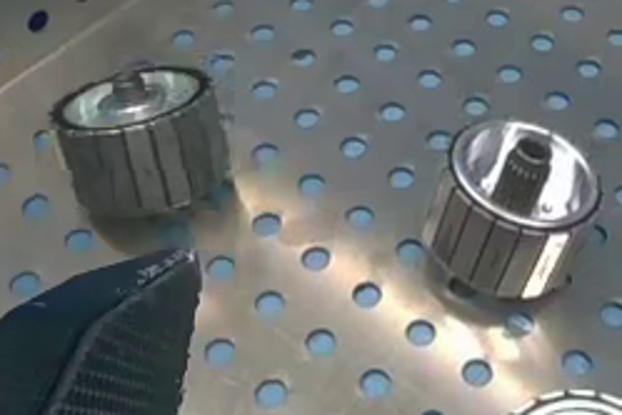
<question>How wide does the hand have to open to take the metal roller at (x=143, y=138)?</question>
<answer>Roughly 3.8 cm.</answer>
